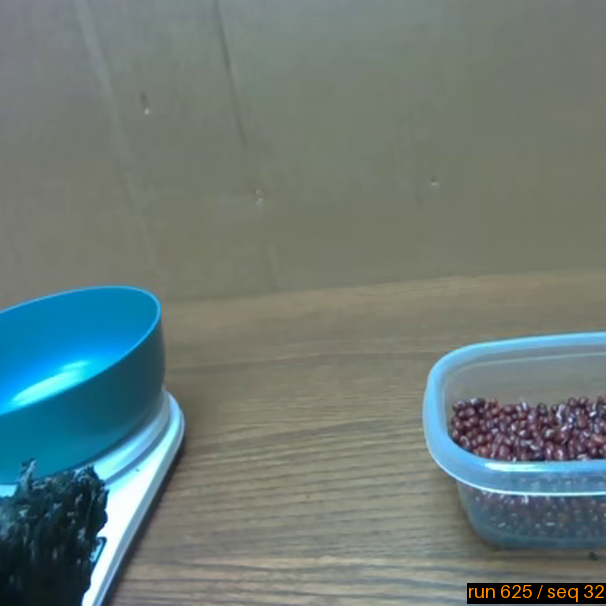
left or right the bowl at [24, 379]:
left
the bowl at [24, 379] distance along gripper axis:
27.8 cm
